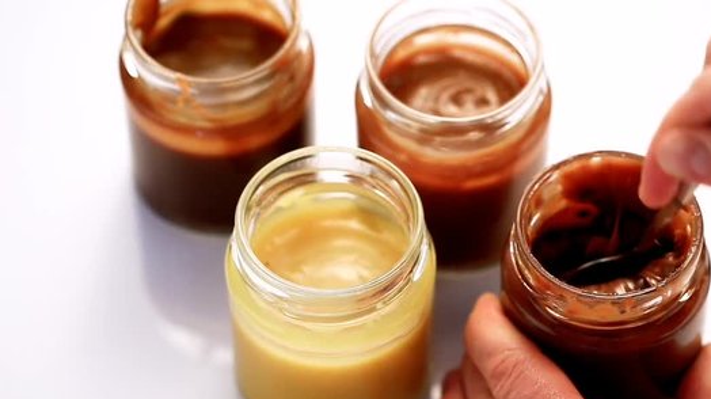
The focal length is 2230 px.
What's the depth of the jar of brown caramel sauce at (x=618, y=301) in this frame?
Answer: 61.1 cm
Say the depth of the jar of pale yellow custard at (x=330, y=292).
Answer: 62.0 cm
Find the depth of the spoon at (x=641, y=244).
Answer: 63.9 cm
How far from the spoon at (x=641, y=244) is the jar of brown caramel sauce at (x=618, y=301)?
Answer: 3.4 cm
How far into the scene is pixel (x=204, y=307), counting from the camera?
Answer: 69.1 cm
